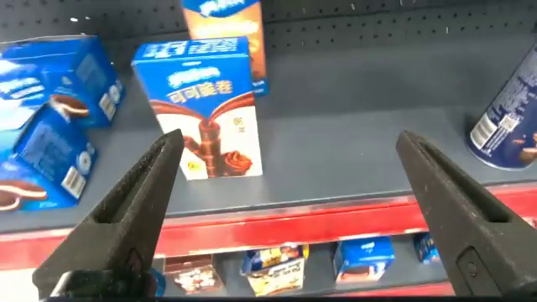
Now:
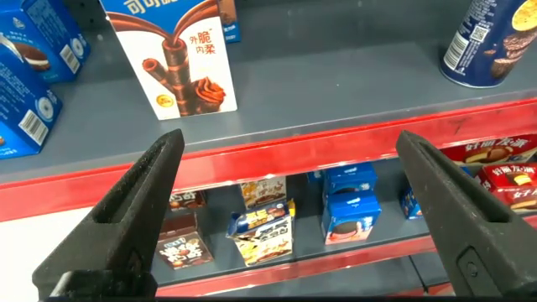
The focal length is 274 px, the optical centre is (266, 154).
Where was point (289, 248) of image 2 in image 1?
[300, 284]
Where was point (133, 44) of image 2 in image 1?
[172, 123]
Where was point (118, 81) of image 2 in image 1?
[149, 130]
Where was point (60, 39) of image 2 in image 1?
[101, 90]
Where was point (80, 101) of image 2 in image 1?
[115, 151]
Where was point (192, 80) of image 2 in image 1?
[222, 152]
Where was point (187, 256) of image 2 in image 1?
[200, 284]
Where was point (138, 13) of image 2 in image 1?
[179, 102]
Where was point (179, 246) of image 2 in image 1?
[193, 276]
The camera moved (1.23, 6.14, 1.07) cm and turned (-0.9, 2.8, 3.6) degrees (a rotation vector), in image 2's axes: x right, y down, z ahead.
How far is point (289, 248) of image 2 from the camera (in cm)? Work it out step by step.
Match in image 1: (300, 284)
Lens distortion: small
Corrected for the turn = (300, 284) rotated by (0.9, -2.8, -3.6) degrees = (294, 276)
Shift in y = 276 - 248 = 28 px
Pixels from centre = 276 - 154 = 122 px
Depth = (focal length × move down - pixels from centre × move ahead) / shift = (274 × 6.14 - 122 × 1.07) / 28 = (1682.36 - 130.54) / 28 = 1551.82 / 28 = 55.4 cm
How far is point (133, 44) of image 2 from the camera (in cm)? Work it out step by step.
Match in image 1: (172, 123)
Lens distortion: small
Corrected for the turn = (172, 123) rotated by (0.9, -2.8, -3.6) degrees = (155, 125)
Shift in y = 125 - 44 = 81 px
Pixels from centre = 125 - 154 = -29 px
Depth = (focal length × move down - pixels from centre × move ahead) / shift = (274 × 6.14 - (-29) × 1.07) / 81 = (1682.36 - (-31.03)) / 81 = 1713.39 / 81 = 21.2 cm
